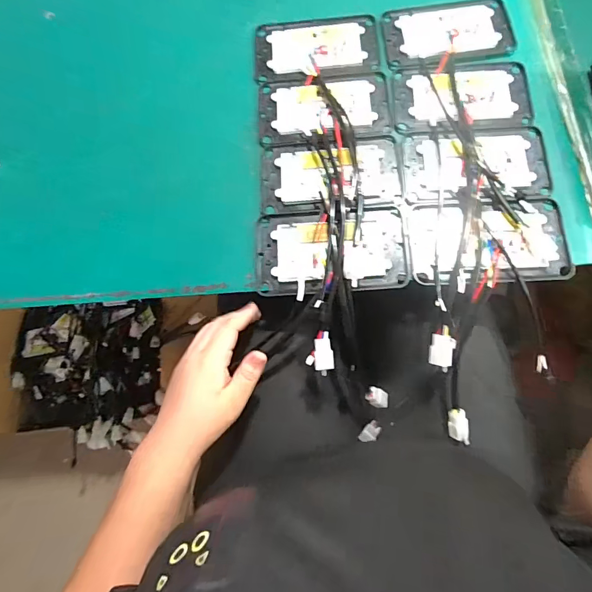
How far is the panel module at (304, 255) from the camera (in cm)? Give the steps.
Edge pixels: (257, 258), (406, 247)
Actual size ≈ 15.2 cm
Apparent size = sqrt((406 - 257)^2 + (258 - 247)^2) = 149 px
Focal length ≈ 390 px
Depth = focal length * actual size / apparent size = 390 * 15.2 / 149 = 39.8 cm
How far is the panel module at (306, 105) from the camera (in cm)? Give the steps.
Edge pixels: (259, 116), (390, 102)
Actual size ≈ 15.1 cm
Apparent size = sqrt((390 - 259)^2 + (116 - 102)^2) = 132 px
Depth = focal length * actual size / apparent size = 390 * 15.1 / 132 = 44.6 cm
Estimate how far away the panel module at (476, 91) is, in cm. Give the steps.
Edge pixels: (394, 101), (529, 92)
Actual size ≈ 15.5 cm
Apparent size = sqrt((529 - 394)^2 + (101 - 92)^2) = 135 px
Depth = focal length * actual size / apparent size = 390 * 15.5 / 135 = 44.8 cm
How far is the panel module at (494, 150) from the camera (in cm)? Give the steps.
Edge pixels: (403, 170), (547, 161)
Actual size ≈ 15.5 cm
Apparent size = sqrt((547 - 403)^2 + (170 - 161)^2) = 144 px
Depth = focal length * actual size / apparent size = 390 * 15.5 / 144 = 42.0 cm
